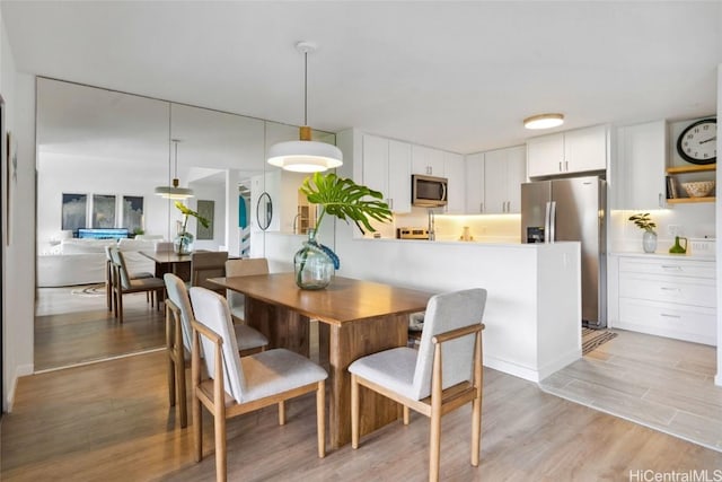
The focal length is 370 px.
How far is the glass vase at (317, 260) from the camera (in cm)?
237.5
